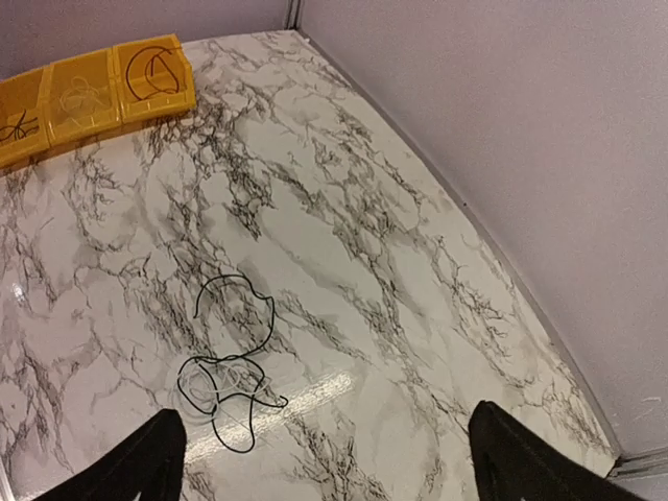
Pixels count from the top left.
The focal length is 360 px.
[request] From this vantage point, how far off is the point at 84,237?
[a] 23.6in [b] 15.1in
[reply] b
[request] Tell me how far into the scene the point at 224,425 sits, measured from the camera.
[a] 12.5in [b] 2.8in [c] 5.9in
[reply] a
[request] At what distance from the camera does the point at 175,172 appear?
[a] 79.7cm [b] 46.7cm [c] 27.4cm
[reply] b
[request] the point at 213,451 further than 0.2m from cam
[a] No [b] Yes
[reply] b
